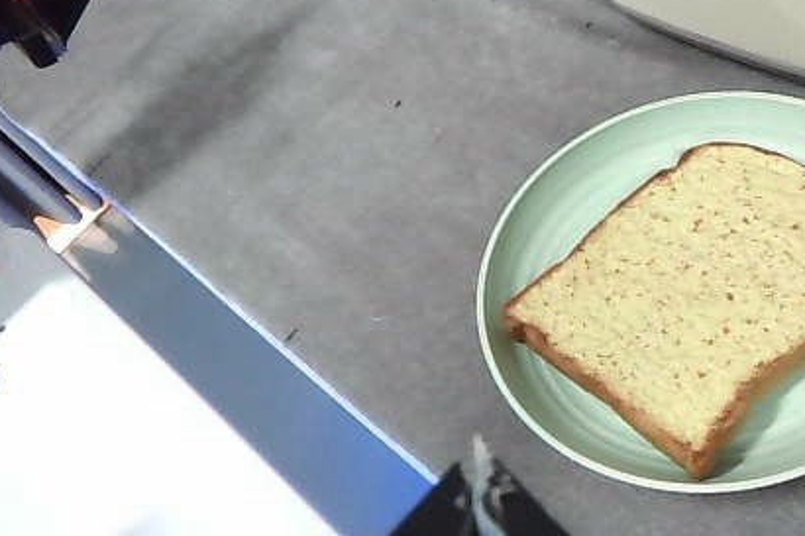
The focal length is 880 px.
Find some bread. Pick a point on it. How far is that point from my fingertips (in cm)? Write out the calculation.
Where the fingertips would meet: pixel (478, 483), depth ≈ 13.4 cm
Bread: pixel (727, 268), depth ≈ 37.6 cm
Forward = object depth - fingertip depth = 37.6 - 13.4 = 24.2 cm
Right of the fingertips ≈ 10.5 cm
Down from the fingertips ≈ -4.5 cm
Straight-line distance = sqrt(forward^2 + right^2 + down^2) = sqrt(24.2^2 + 10.5^2 + (-4.5)^2) = 26.8 cm
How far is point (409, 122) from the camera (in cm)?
50.6
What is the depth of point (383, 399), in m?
0.42
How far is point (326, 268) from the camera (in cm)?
47.1
